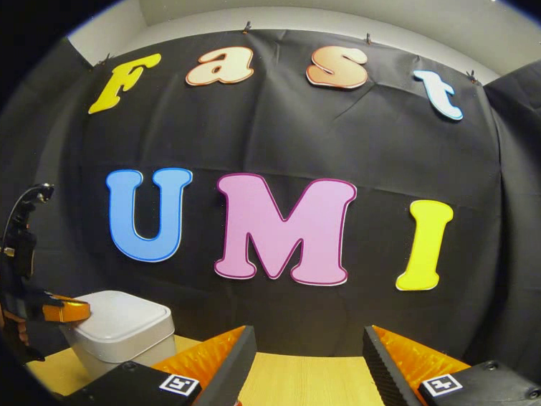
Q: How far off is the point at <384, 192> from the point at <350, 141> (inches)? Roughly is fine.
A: 9
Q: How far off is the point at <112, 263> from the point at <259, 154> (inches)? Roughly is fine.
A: 30
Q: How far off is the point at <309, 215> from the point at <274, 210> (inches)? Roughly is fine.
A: 4
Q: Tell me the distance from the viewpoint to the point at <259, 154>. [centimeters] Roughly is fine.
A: 72
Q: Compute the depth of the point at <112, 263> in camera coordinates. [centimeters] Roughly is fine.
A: 74
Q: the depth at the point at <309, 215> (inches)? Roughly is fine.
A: 27
